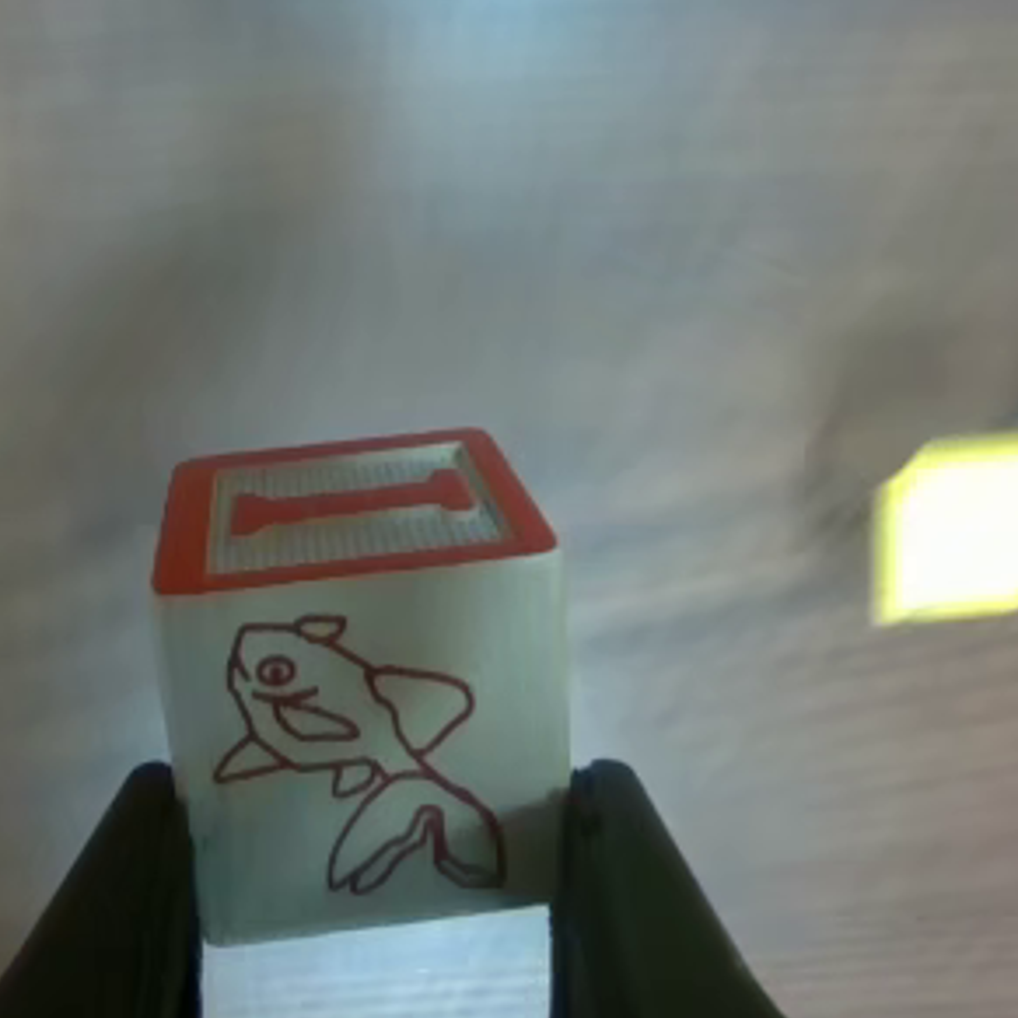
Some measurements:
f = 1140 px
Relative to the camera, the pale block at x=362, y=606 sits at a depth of 8 cm.
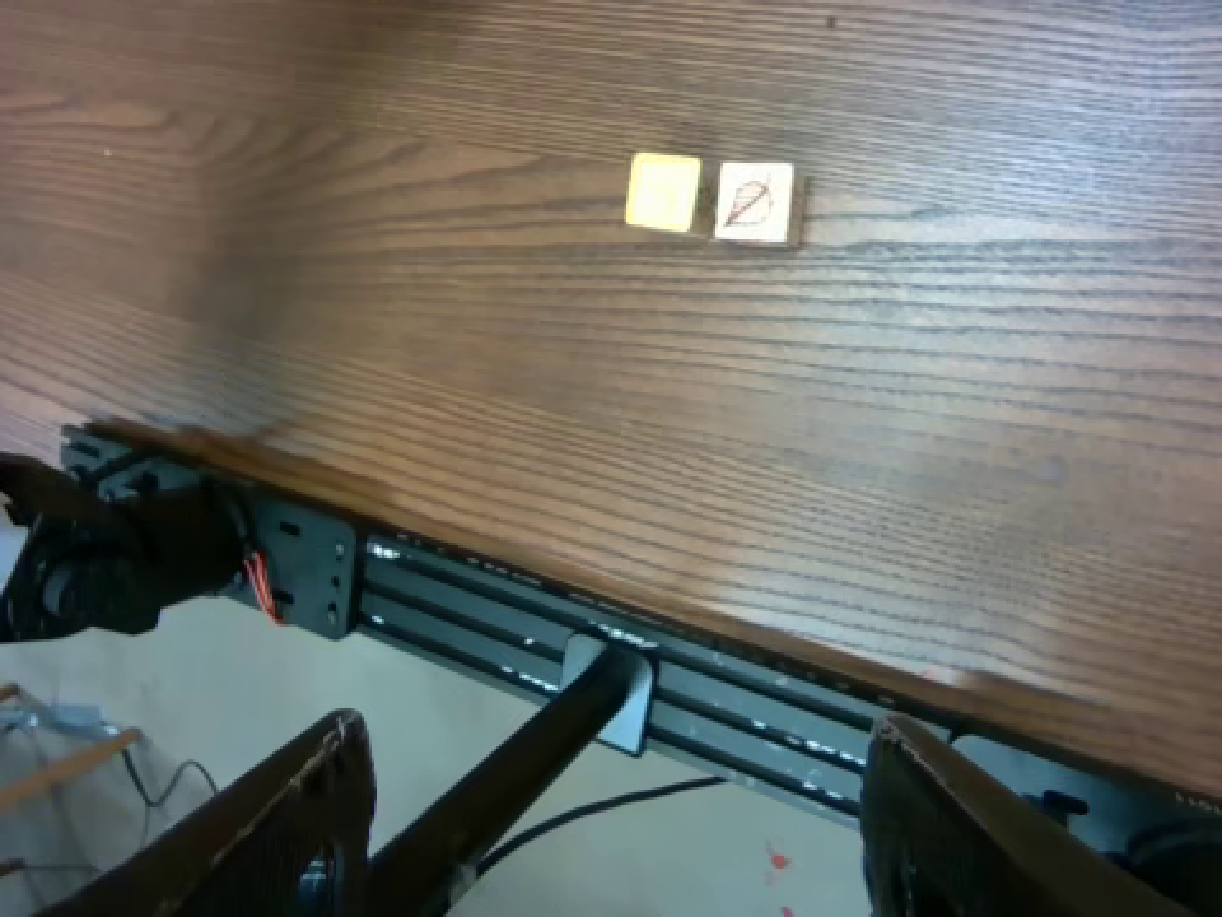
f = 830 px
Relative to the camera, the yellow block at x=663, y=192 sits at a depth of 35 cm.
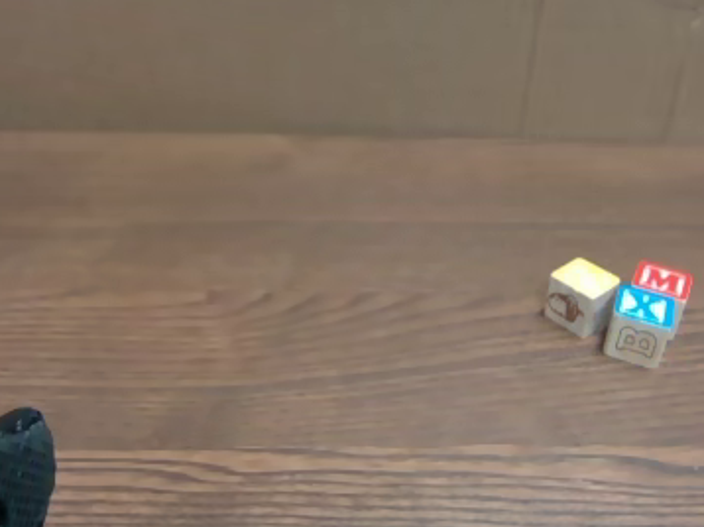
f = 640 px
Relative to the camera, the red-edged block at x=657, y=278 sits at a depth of 37 cm.
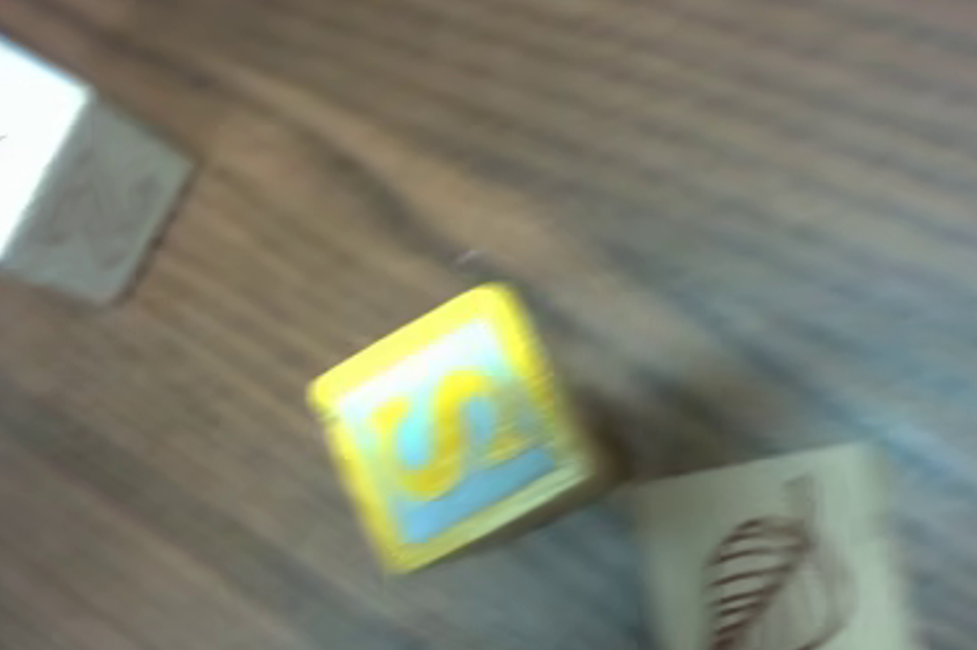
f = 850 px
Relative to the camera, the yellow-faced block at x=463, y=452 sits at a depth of 11 cm.
